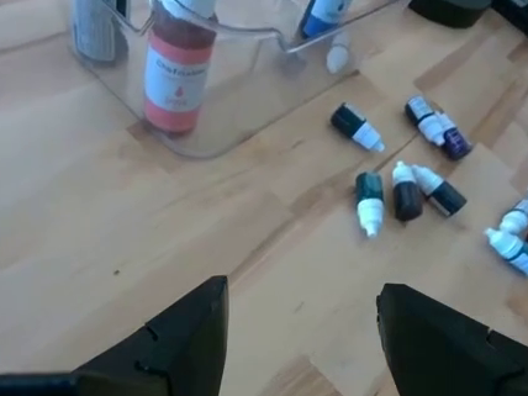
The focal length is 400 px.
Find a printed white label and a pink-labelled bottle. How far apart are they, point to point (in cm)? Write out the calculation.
Printed white label: pixel (173, 79), depth ≈ 22.8 cm
Pink-labelled bottle: pixel (181, 41), depth ≈ 20.8 cm
Offset in the image plane ≈ 1.6 cm
Depth offset = 22.8 - 20.8 = 2.0 cm
Total distance = √(offset in the image plane² + depth offset²) = √(1.6² + 2.0²) = 2.6 cm
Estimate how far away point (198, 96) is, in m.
0.24
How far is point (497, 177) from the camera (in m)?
0.36
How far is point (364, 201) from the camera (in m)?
0.28
